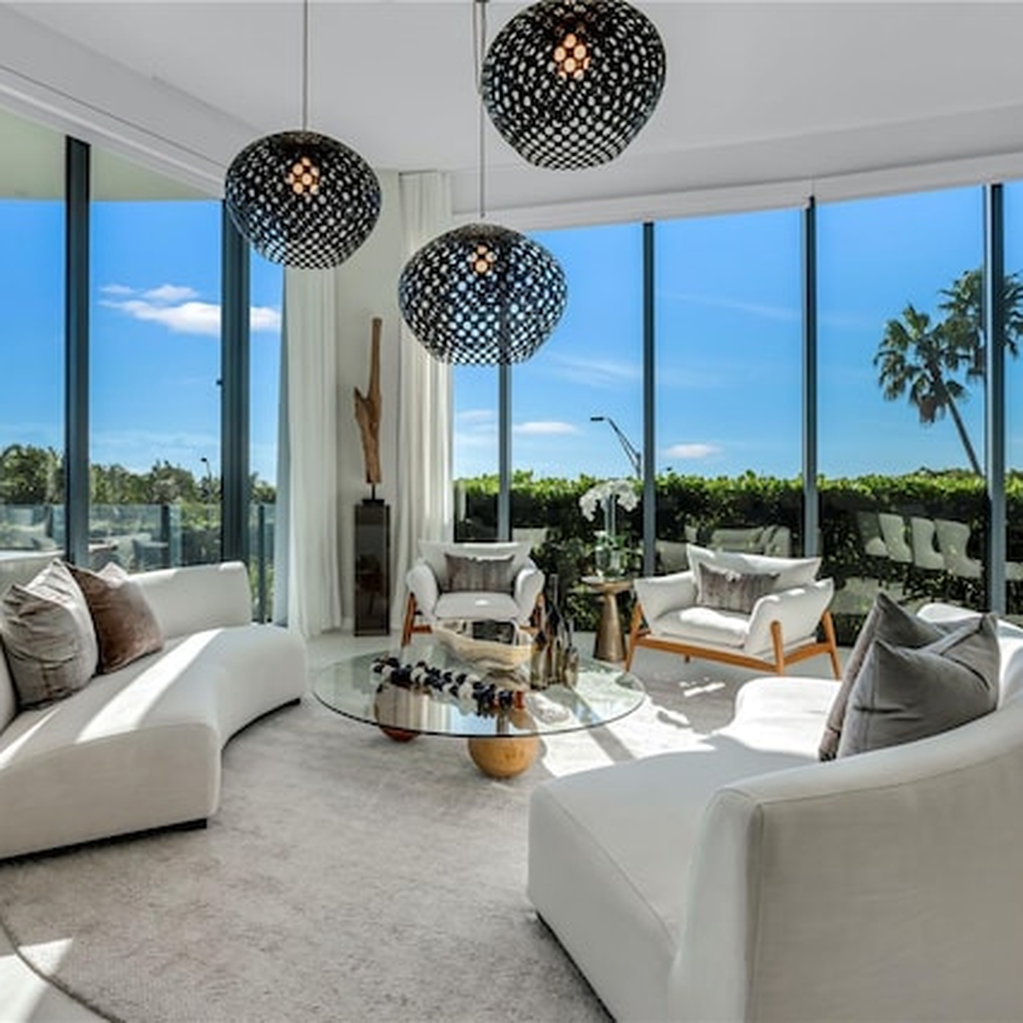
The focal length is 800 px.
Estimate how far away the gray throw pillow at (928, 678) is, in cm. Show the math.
Opposite edges: (845, 706), (1001, 669)
True size ≈ 30.2 cm
Size in the image = √((1001 − 845)² + (706 − 669)²) = 160 px
Distance from the camera = focal length × true size / size in the image = 800 × 30.2 / 160 = 151.0 cm
